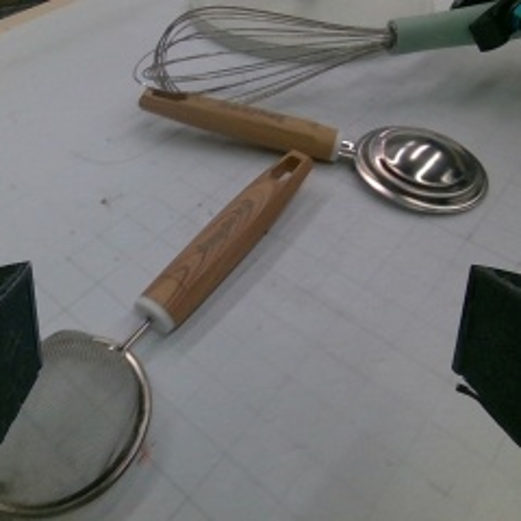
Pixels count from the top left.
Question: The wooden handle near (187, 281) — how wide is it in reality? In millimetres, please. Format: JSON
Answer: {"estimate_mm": 20}

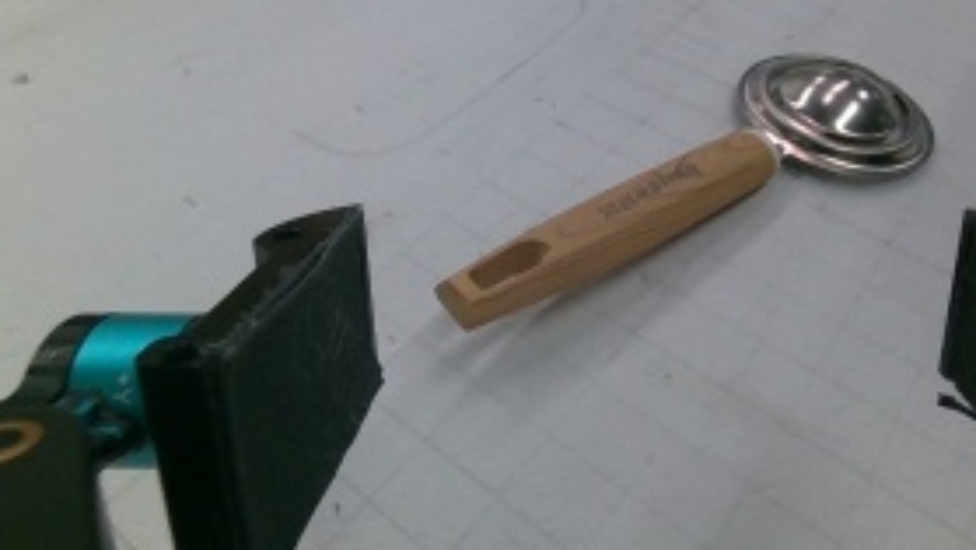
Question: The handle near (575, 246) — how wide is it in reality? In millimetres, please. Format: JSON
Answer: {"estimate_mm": 20}

